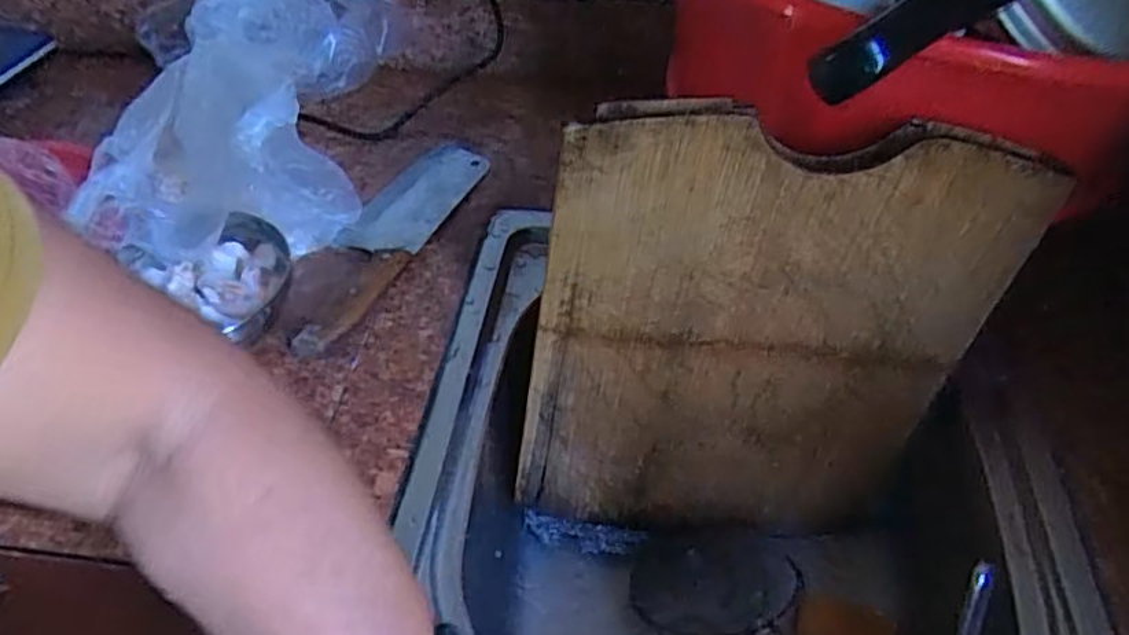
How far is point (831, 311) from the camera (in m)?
0.53
